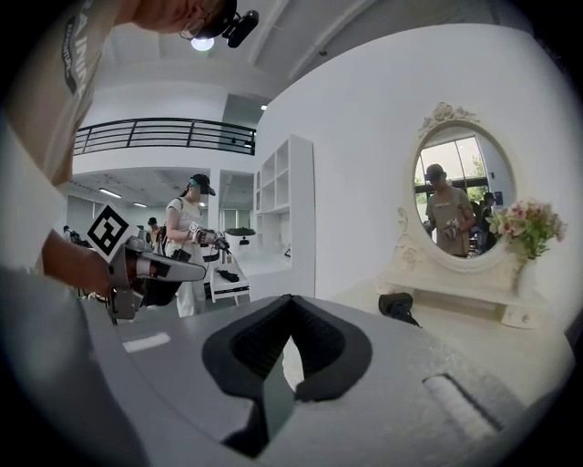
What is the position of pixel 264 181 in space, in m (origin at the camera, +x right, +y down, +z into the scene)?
(-0.313, -0.549, 1.549)

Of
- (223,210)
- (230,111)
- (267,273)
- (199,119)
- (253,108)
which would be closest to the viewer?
(267,273)

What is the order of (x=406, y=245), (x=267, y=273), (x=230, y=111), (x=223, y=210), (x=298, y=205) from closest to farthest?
(x=406, y=245) → (x=267, y=273) → (x=298, y=205) → (x=230, y=111) → (x=223, y=210)

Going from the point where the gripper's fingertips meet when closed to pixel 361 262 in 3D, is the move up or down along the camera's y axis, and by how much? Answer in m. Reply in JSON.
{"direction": "down", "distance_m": 0.147}

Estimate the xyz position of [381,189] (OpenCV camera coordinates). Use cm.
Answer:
(47.7, -21.1, 64.4)

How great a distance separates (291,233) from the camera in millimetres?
1030

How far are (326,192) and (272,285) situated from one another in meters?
0.80

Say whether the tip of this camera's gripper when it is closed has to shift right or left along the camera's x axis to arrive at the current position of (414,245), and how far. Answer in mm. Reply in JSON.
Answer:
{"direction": "right", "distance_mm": 558}

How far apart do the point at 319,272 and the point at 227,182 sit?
3.12 m

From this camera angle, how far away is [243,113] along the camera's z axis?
120.20 inches

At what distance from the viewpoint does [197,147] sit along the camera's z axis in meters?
2.20

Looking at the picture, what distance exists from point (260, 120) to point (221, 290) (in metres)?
3.21

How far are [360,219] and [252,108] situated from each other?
4.41 metres

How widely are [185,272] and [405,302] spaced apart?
622 millimetres

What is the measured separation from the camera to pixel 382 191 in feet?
2.11

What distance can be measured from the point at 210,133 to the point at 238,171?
3.695ft

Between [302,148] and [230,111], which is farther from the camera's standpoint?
[230,111]

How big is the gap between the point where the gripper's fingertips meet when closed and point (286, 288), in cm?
99.4

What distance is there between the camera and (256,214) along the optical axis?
1739 mm

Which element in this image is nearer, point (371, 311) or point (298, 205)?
point (371, 311)

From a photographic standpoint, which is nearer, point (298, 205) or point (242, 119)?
point (298, 205)

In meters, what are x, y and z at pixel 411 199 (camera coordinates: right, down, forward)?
(0.541, -0.134, 0.501)

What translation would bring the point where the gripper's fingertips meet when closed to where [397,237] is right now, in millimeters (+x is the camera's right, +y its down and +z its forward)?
(523, -11, 467)

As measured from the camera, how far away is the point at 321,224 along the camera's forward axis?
1.08m

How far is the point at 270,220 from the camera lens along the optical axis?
1608 mm

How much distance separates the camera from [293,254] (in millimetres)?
1039

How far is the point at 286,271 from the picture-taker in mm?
1011
